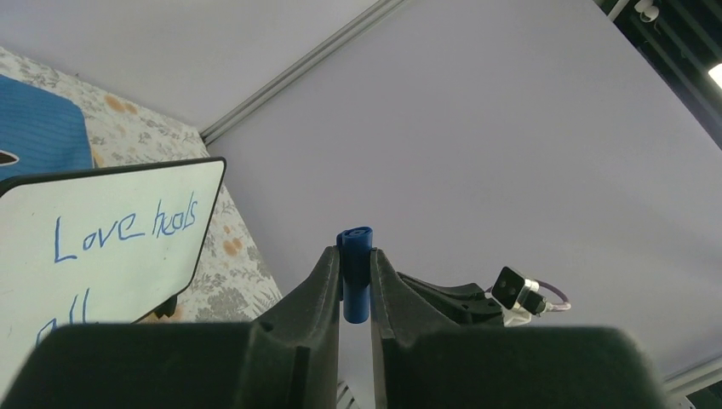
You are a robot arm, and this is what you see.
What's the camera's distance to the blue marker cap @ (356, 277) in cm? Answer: Around 13.9cm
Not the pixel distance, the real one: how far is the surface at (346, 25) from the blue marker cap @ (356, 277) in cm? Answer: Around 91.3cm
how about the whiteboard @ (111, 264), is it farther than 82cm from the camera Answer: No
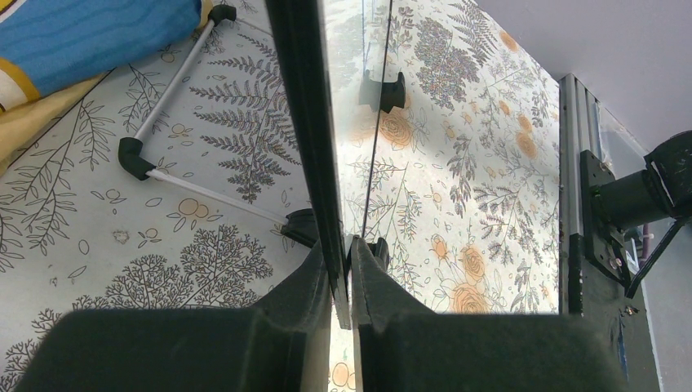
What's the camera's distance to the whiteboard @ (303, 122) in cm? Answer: Around 5.8cm
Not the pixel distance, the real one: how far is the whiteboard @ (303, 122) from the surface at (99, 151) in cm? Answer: Around 18.3cm
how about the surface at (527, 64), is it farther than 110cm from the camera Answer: No
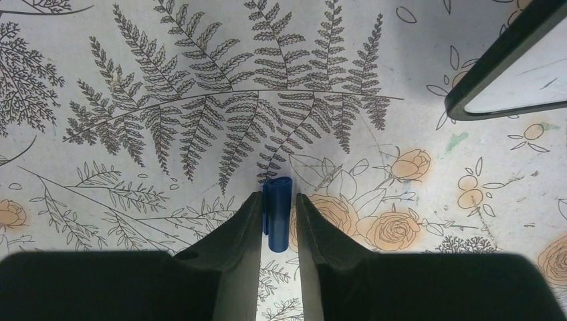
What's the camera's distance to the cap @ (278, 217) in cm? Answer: Around 14.7cm
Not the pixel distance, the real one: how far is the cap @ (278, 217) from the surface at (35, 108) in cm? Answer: Around 12.8cm
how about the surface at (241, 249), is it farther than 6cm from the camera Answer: Yes
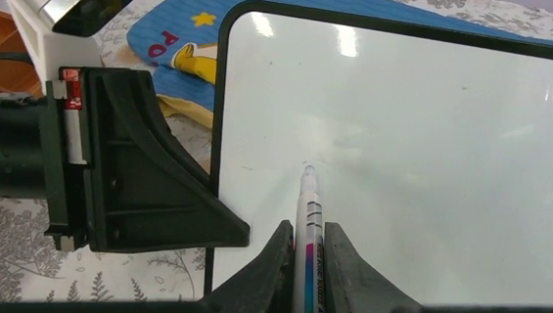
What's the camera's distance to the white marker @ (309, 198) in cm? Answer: Around 17.0cm
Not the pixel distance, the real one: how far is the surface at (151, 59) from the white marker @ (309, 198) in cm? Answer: Around 35.3cm
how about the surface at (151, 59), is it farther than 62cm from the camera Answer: No
